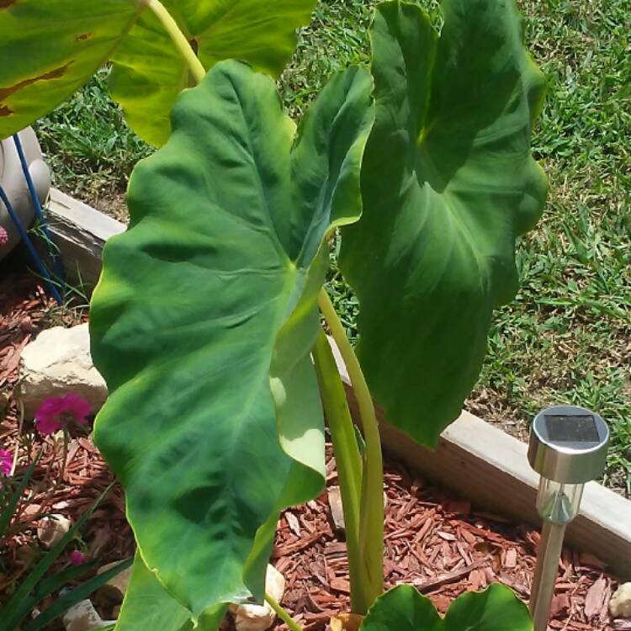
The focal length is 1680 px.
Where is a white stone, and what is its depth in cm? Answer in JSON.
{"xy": [60, 368], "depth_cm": 155.5}
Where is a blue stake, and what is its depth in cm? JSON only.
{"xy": [39, 208], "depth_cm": 165.4}
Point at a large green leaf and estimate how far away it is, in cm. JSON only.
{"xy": [225, 326], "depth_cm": 108.9}
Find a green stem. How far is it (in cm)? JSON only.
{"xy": [371, 458], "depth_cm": 122.1}
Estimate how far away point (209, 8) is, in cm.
127.1
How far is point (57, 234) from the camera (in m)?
1.678
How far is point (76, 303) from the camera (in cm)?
169.5
